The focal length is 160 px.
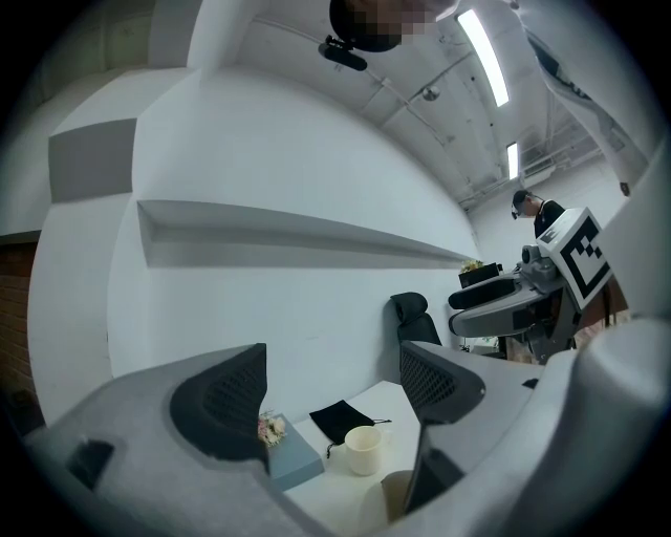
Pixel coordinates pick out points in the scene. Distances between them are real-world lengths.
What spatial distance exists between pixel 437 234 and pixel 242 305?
1.553 meters

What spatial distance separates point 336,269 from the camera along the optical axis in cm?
74.8

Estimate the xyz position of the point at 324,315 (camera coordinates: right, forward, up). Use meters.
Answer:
(-0.050, 0.650, -0.200)

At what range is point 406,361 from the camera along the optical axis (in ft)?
0.262

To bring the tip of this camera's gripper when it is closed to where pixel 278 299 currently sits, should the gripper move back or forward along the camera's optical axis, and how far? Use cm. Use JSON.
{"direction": "forward", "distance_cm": 45.4}

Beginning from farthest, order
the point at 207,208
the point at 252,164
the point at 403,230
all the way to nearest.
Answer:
the point at 403,230
the point at 252,164
the point at 207,208

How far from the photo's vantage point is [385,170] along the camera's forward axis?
108.0 cm

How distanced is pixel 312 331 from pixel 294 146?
0.823m

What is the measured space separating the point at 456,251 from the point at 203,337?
2212 millimetres

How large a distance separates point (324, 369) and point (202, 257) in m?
0.620

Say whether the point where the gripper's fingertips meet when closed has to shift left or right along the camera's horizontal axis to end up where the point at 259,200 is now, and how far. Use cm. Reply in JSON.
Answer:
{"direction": "left", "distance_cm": 25.2}

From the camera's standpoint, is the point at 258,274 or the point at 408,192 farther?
the point at 408,192

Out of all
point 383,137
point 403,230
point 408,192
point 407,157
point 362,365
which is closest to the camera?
point 362,365

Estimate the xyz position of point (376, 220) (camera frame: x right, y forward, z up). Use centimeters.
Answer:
(20.6, 77.2, 23.9)

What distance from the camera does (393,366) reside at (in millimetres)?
777

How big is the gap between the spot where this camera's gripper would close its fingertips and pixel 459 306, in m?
0.188

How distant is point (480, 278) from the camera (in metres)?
1.040

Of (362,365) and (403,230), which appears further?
(403,230)

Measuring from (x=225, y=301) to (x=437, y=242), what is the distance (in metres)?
1.506

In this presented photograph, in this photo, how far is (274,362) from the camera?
19.03 inches

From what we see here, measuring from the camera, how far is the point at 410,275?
1111 millimetres

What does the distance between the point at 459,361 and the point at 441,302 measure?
5.269 ft

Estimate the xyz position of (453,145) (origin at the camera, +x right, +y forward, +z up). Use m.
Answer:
(1.799, 1.730, 1.888)

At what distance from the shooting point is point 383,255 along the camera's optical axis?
0.985m

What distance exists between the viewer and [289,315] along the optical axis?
0.570 m

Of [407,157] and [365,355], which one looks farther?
[407,157]

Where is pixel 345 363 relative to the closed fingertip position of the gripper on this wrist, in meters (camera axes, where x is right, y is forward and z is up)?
(0.032, 0.523, -0.367)
